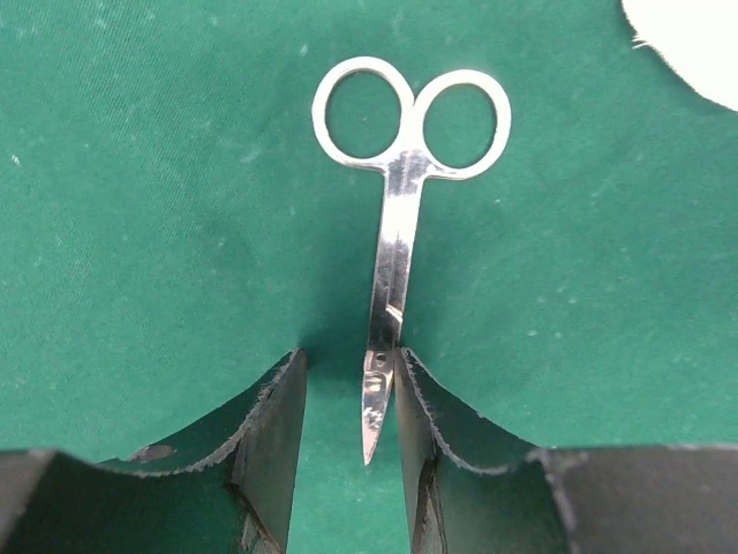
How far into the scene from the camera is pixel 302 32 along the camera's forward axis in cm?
11.5

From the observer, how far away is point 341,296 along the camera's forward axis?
0.14 meters

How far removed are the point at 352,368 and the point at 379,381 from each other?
1.0 cm

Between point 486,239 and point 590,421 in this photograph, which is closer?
point 486,239

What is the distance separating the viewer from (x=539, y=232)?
132 millimetres

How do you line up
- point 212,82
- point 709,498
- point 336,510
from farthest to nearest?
point 336,510, point 212,82, point 709,498

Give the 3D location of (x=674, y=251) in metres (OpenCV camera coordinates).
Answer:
(0.088, -0.009, 0.132)

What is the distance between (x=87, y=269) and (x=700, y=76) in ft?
0.60

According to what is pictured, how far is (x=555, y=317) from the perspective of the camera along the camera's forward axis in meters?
0.14

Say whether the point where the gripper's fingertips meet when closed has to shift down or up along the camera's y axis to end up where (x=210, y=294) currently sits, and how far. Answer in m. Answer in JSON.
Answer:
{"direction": "up", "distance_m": 0.020}

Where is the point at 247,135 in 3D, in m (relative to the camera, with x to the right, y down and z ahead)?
(-0.036, -0.040, 0.125)

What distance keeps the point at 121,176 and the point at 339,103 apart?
0.07 m

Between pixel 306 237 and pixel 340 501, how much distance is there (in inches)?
4.20

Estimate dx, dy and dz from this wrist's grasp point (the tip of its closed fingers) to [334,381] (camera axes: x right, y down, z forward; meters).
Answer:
(-0.006, 0.010, 0.006)

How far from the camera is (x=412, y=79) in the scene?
0.12m

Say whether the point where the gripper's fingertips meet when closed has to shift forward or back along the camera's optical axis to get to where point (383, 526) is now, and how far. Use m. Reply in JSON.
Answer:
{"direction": "forward", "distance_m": 0.030}

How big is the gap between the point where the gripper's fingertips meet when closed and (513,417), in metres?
0.06

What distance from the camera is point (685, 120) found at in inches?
4.68

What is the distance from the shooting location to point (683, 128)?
0.392 ft

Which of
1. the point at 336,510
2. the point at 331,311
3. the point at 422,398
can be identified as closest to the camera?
the point at 422,398

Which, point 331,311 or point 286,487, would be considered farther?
point 331,311

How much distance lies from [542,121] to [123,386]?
161 mm

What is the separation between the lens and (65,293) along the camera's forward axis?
145 mm

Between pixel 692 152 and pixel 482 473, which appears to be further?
pixel 692 152

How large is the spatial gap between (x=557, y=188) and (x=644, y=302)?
0.05 m

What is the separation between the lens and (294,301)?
14.3 cm

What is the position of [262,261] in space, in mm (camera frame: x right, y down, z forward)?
(-35, -6, 139)
